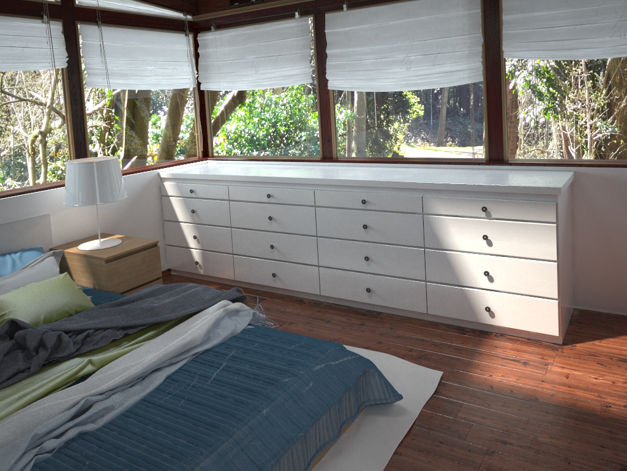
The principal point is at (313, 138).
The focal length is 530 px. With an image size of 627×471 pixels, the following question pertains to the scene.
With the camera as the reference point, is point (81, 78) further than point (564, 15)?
Yes

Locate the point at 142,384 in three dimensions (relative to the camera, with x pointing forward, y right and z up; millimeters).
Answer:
(2158, -691, -991)

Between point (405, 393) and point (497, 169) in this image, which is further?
point (497, 169)

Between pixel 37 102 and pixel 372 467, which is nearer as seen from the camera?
pixel 372 467

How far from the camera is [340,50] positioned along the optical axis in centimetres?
417

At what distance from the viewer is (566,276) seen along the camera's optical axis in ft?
10.2

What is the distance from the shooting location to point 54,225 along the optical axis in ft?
12.1

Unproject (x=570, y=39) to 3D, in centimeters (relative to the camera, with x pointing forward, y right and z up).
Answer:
(330, 159, 61)

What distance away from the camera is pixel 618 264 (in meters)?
3.25

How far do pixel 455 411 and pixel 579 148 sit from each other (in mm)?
1879

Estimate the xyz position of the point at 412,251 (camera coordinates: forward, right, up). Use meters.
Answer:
(3.32, 0.62, -0.70)

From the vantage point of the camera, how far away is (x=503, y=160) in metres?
3.67

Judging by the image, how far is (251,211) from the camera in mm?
3984

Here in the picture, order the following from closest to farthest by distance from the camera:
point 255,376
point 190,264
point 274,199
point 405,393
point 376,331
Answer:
point 255,376 → point 405,393 → point 376,331 → point 274,199 → point 190,264

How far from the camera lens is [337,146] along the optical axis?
172 inches

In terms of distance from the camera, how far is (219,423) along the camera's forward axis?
1893 millimetres

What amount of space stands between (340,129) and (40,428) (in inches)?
118

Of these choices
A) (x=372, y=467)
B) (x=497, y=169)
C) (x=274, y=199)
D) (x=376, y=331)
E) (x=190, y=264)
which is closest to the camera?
(x=372, y=467)

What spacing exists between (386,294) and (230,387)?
1547 mm

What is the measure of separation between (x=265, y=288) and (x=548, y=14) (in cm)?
273

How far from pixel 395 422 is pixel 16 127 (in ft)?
9.87

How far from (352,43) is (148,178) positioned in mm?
1992

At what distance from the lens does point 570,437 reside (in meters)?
2.16
